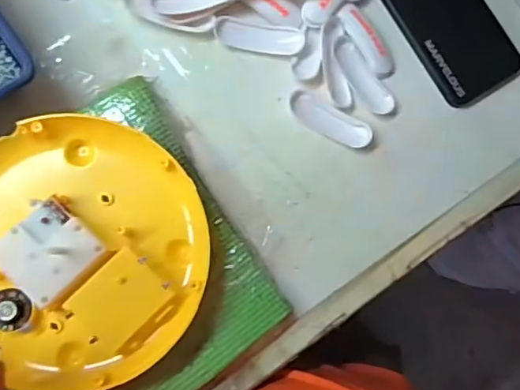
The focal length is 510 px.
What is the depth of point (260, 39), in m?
0.404
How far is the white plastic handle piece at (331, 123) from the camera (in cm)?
41.3
